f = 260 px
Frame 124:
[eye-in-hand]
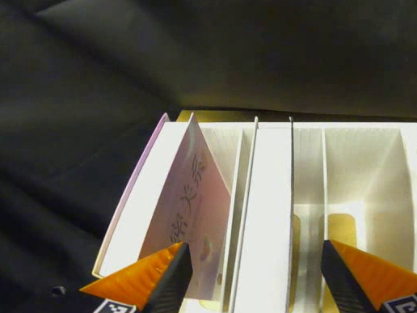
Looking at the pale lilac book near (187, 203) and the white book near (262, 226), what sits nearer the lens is the white book.
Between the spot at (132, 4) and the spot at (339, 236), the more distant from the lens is the spot at (339, 236).
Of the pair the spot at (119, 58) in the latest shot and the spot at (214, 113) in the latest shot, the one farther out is the spot at (214, 113) in the latest shot.
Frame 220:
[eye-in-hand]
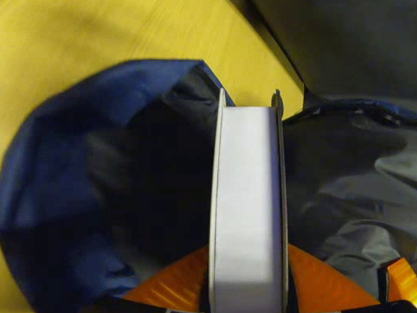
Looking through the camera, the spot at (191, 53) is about 11.5 inches away.
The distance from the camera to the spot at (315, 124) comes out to 8.4 inches.
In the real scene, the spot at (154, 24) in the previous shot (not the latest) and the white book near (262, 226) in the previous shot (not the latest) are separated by 11.3 inches, point to point.
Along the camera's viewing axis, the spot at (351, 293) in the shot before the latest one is 3.2 inches out.
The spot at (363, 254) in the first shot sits 4.2 inches from the camera.
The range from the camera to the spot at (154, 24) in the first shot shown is 11.0 inches.
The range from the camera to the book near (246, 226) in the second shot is 4.5 inches.
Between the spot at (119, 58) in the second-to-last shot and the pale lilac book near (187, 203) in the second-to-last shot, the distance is 10.7 inches.
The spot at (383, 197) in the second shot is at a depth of 6.4 inches.
